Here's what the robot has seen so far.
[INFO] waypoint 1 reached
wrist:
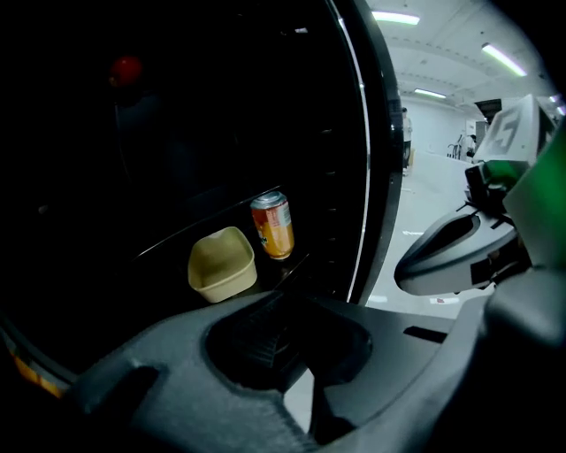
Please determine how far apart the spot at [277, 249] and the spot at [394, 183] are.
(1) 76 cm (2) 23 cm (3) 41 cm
(2) 23 cm
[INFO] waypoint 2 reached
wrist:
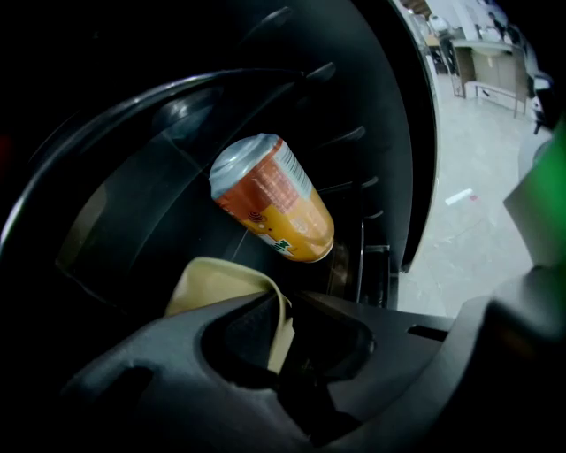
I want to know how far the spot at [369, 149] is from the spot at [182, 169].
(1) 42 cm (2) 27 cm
(2) 27 cm
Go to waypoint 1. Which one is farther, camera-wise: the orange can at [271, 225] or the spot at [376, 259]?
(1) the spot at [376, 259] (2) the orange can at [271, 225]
(1) the spot at [376, 259]
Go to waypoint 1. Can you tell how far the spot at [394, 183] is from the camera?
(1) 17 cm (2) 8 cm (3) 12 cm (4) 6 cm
(1) 17 cm
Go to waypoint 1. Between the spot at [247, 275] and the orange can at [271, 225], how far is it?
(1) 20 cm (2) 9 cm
(2) 9 cm
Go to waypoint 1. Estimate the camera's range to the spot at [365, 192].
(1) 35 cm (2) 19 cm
(2) 19 cm
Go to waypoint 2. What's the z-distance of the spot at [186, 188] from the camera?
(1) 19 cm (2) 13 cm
(1) 19 cm
